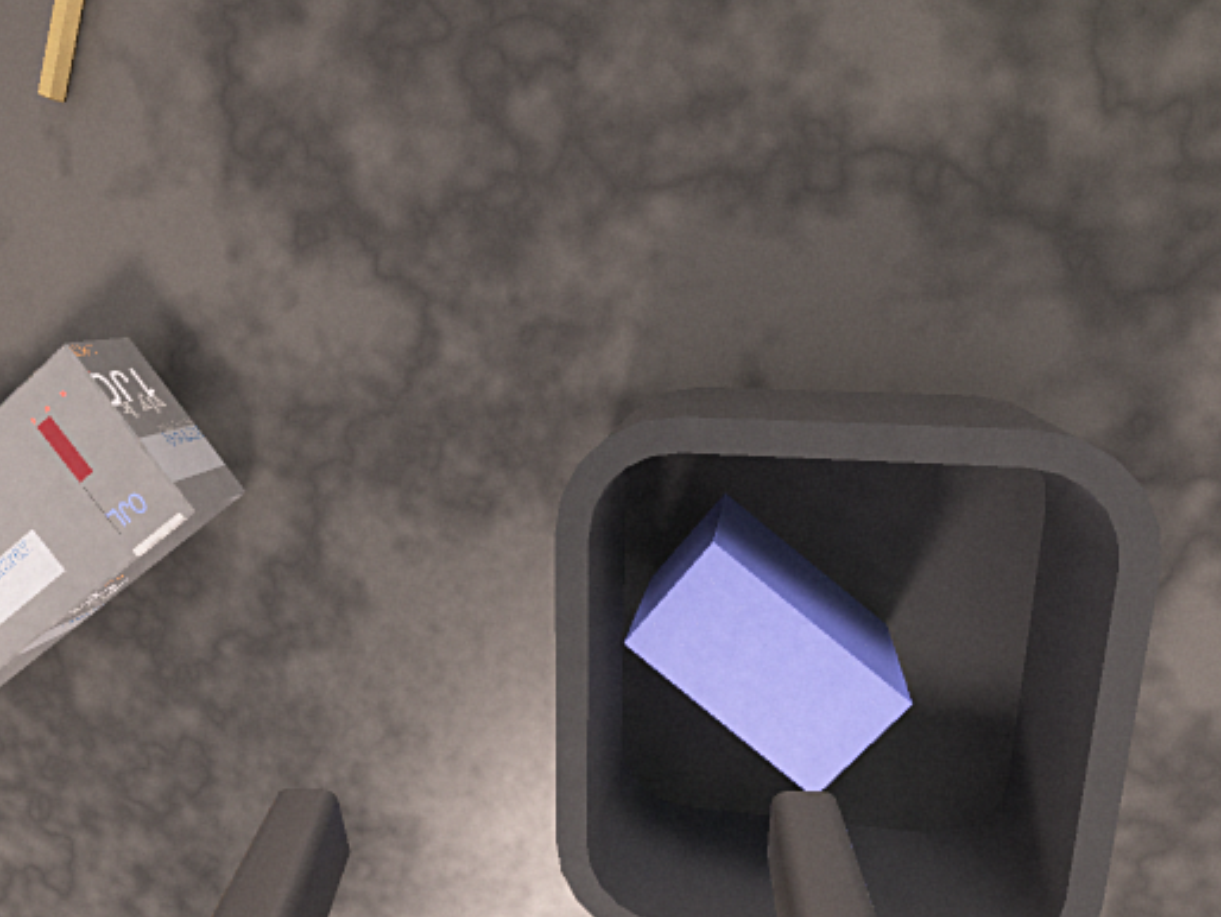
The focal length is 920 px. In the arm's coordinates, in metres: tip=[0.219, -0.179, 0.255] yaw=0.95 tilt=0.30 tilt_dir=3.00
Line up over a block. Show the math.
Block: pixel (770, 647)
Going straight down, the gripper lands at: (687, 499)
Error right in the image: about 0.024 m
Error up in the image: about -0.023 m
Image right, in the arm's axes = (cos(yaw), sin(yaw)) = (cos(0.95), sin(0.95)) = (0.582, 0.813)
Image up, in the arm's axes = (-sin(yaw), cos(yaw)) = (-0.813, 0.582)
Move = error right * image right + error up * image up = 0.024 * (0.582, 0.813) + (-0.023) * (-0.813, 0.582) = (0.033, 0.006) m
Target = tip + move = (0.219, -0.179) + (0.033, 0.006) = (0.252, -0.173) m
Length of the move = sqrt(0.033^2 + 0.006^2) = 0.034 m
Lined up already (within 0.02 m)? 0.034 >= 0.02, so no
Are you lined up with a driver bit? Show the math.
Driver bit: pixel (65, 22)
Going straight down, the gripper lands at: (687, 499)
Error right in the image: about -0.170 m
Error up in the image: about 0.131 m
Image right, in the arm's axes = (cos(yaw), sin(yaw)) = (cos(0.95), sin(0.95)) = (0.582, 0.813)
Image up, in the arm's axes = (-sin(yaw), cos(yaw)) = (-0.813, 0.582)
Move = error right * image right + error up * image up = -0.170 * (0.582, 0.813) + 0.131 * (-0.813, 0.582) = (-0.205, -0.062) m
Target = tip + move = (0.219, -0.179) + (-0.205, -0.062) = (0.014, -0.241) m
Length of the move = sqrt((-0.205)^2 + (-0.062)^2) = 0.214 m
Lined up (within 0.02 m)? 0.214 >= 0.02, so no
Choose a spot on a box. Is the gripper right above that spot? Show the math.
Box: pixel (29, 526)
Going straight down, the gripper lands at: (687, 499)
Error right in the image: about -0.191 m
Error up in the image: about -0.006 m
Image right, in the arm's axes = (cos(yaw), sin(yaw)) = (cos(0.95), sin(0.95)) = (0.582, 0.813)
Image up, in the arm's axes = (-sin(yaw), cos(yaw)) = (-0.813, 0.582)
Move = error right * image right + error up * image up = -0.191 * (0.582, 0.813) + (-0.006) * (-0.813, 0.582) = (-0.106, -0.159) m
Target = tip + move = (0.219, -0.179) + (-0.106, -0.159) = (0.113, -0.338) m
Length of the move = sqrt((-0.106)^2 + (-0.159)^2) = 0.191 m
Lined up (within 0.02 m)? 0.191 >= 0.02, so no
